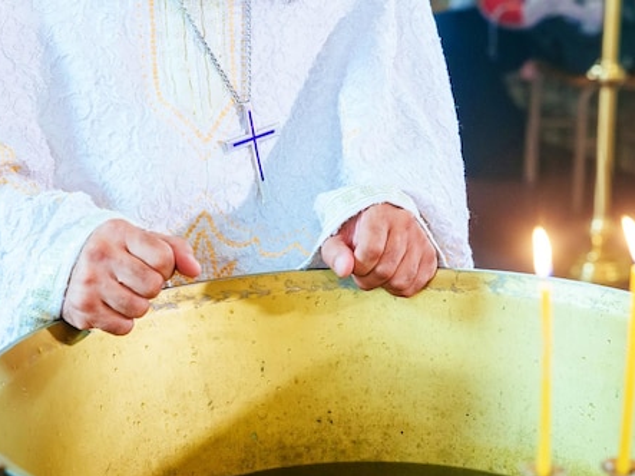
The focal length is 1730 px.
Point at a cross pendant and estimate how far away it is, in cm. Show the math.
Position in the image: (252, 139)
Edge pixels: (247, 103), (263, 194)
Size in the image = sqrt((263 - 247)^2 + (194 - 103)^2) = 92 px
True size ≈ 8.9 cm
Distance from the camera = focal length * true size / size in the image = 1730 * 8.9 / 92 = 167.4 cm
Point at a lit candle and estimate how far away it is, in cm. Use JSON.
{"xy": [631, 343], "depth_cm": 108.7}
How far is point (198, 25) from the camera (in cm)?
165.5
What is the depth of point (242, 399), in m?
1.620
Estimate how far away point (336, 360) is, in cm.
163.7
